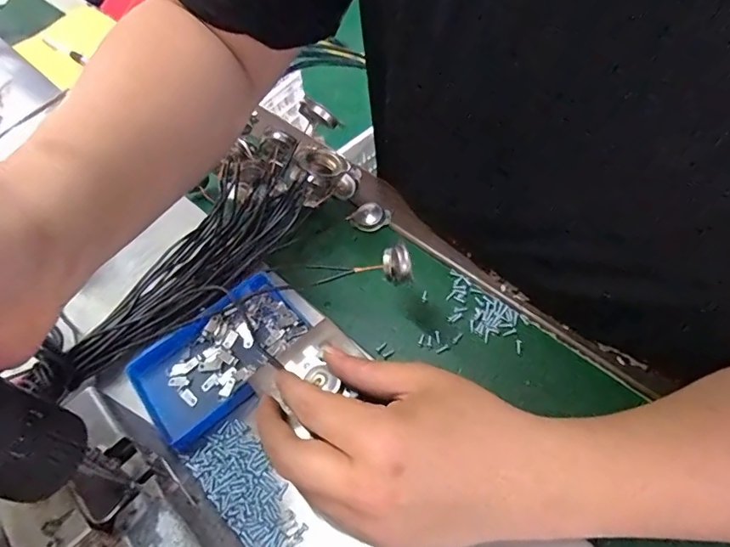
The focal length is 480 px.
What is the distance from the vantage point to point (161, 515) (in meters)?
0.202

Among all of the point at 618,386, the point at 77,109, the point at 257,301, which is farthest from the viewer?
the point at 257,301

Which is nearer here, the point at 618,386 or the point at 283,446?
the point at 283,446

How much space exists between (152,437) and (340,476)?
137 millimetres

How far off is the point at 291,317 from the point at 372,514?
0.516 feet

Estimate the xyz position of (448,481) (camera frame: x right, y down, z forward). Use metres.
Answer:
(0.038, 0.094, 0.216)

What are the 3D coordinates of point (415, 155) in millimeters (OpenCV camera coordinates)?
(39, -89, 360)

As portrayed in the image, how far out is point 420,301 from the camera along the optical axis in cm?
36.7

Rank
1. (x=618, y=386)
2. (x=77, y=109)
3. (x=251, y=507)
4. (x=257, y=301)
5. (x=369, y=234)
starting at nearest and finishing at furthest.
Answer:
1. (x=77, y=109)
2. (x=251, y=507)
3. (x=618, y=386)
4. (x=257, y=301)
5. (x=369, y=234)

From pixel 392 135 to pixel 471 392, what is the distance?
213mm

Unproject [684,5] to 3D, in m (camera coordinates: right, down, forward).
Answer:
(0.162, -0.136, 0.241)

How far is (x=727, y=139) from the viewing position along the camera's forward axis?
23.7 cm

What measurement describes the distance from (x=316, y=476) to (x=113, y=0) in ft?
5.578

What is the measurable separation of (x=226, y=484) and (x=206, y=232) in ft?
0.647

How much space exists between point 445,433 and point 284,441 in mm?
79

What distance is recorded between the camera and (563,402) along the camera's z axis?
303 mm

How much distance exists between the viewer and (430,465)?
0.214m

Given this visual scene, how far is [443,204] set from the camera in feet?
1.210

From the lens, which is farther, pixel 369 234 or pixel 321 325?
pixel 369 234

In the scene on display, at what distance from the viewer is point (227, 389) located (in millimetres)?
313

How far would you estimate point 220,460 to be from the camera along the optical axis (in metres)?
0.288

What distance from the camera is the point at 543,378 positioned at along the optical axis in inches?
12.46

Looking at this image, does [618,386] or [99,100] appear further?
[618,386]
